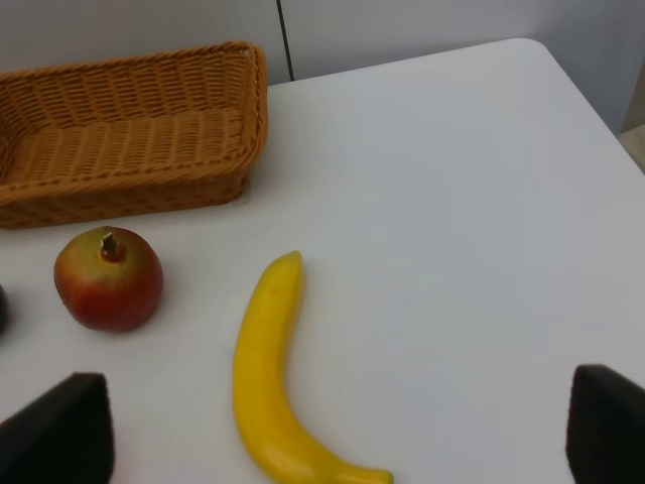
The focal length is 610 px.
What left/right and up/down correction puts the banana dead ahead of the jaws? I need it in centimeters.
2.8 cm left and 17.0 cm down
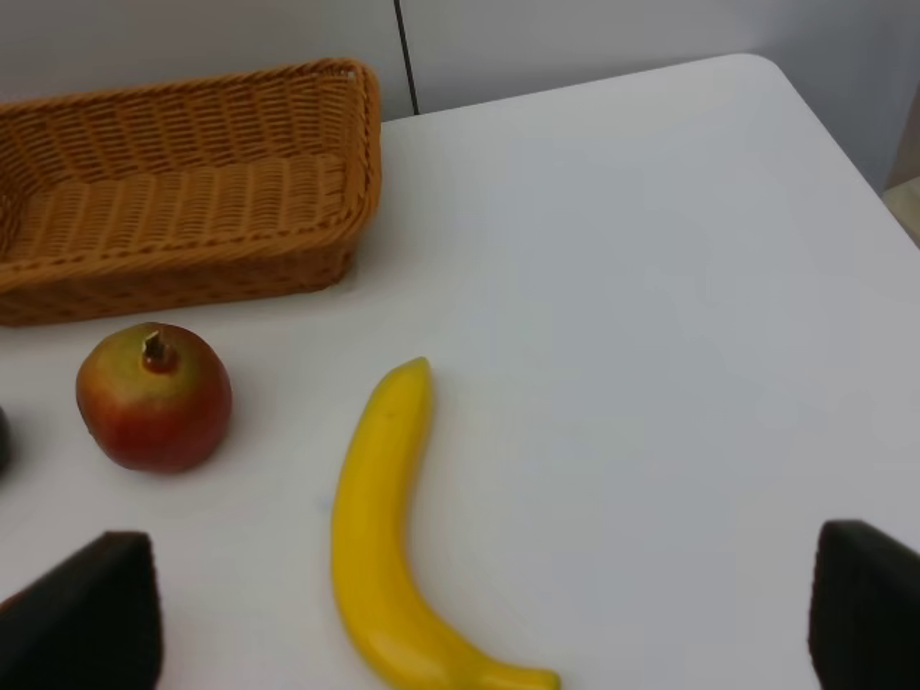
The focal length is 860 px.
What left/right and up/down correction puts the banana dead ahead of the jaws? I need it in centimeters.
2.2 cm left and 17.3 cm down
